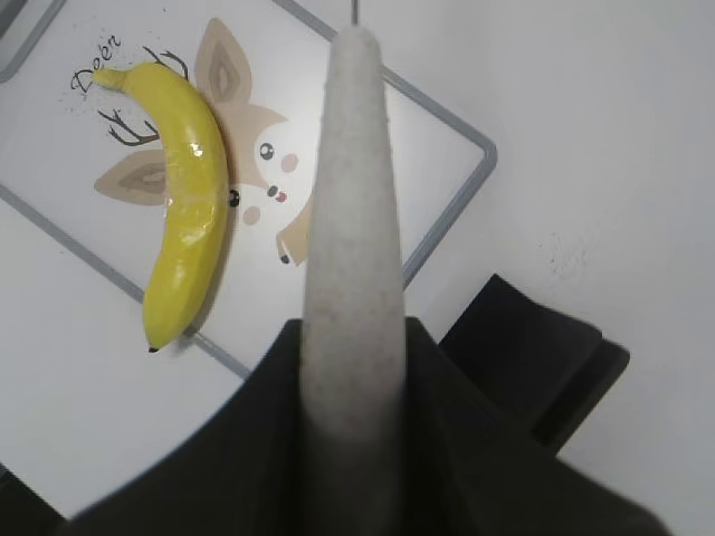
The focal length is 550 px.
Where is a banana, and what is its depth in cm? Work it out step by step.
Location: (197, 168)
Endpoints: (149, 64), (199, 309)
Apparent size = sqrt((199 - 149)^2 + (309 - 64)^2) = 250 px
Actual size ≈ 15.5 cm
Depth = focal length * actual size / apparent size = 550 * 15.5 / 250 = 34.1 cm
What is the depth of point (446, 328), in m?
0.354
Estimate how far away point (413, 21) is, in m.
0.348
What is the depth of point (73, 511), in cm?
38.5
